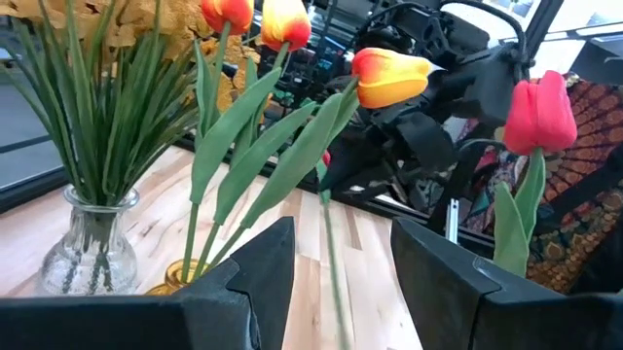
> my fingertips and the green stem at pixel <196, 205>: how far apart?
~5.5 in.
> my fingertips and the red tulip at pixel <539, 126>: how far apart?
~5.0 in.
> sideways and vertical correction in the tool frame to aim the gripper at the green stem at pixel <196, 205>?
Left 3.6 in, down 1.4 in.
